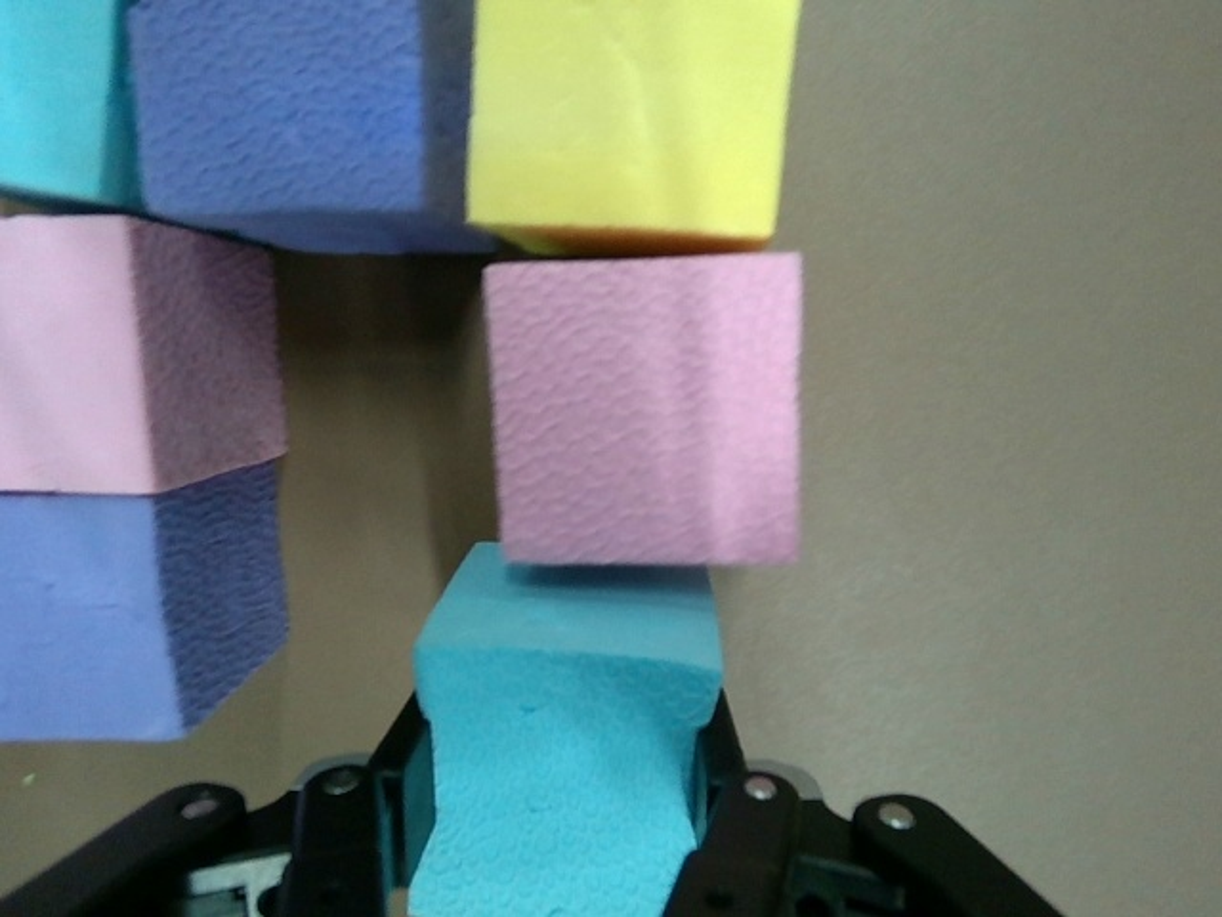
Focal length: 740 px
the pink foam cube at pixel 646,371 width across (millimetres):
58
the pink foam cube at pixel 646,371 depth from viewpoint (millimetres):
140
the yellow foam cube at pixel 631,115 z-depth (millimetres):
136
